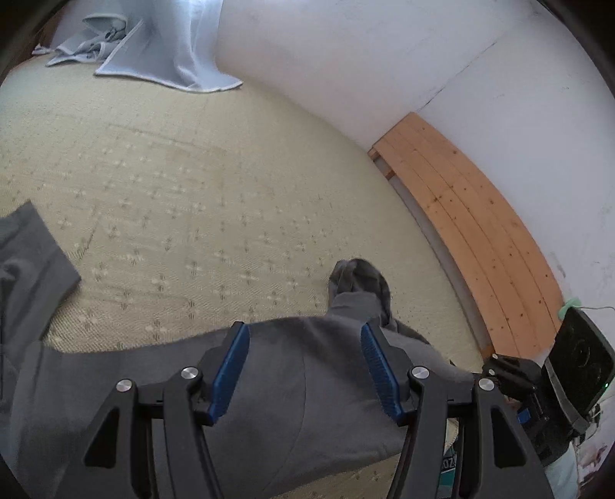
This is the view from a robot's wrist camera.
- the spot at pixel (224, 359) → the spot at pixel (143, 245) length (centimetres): 17.7
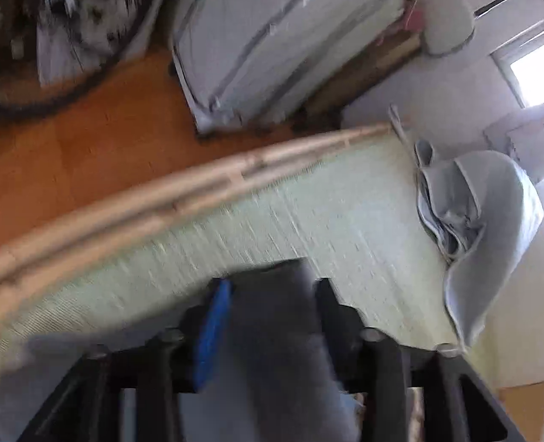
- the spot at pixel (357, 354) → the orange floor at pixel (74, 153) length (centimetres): 75.5
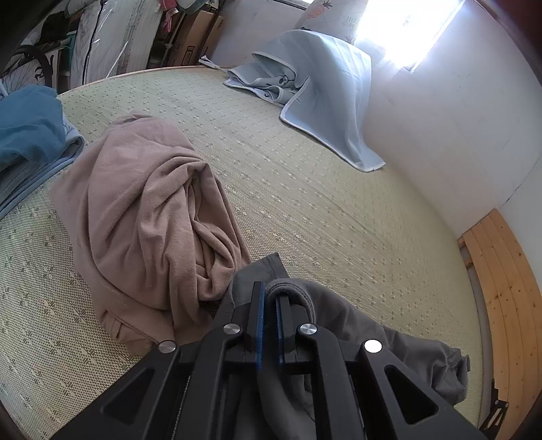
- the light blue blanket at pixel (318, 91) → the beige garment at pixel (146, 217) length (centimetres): 84.7
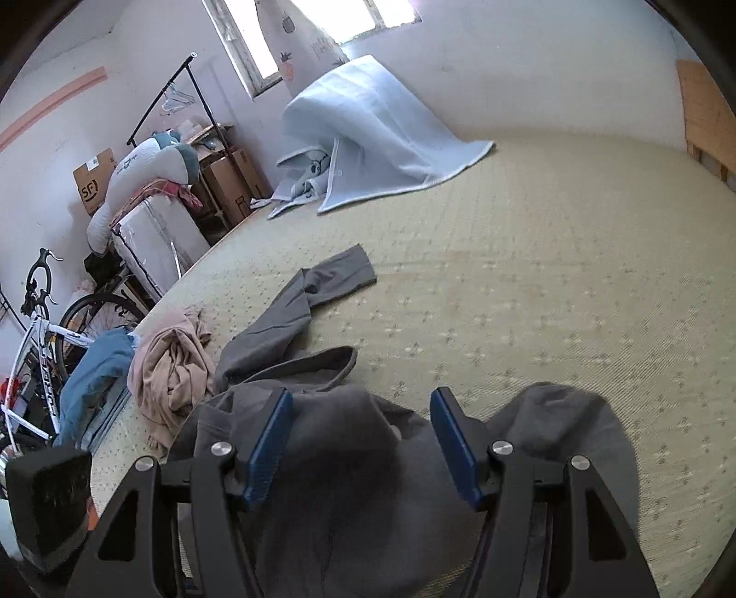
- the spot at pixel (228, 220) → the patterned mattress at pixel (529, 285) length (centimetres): 152.0
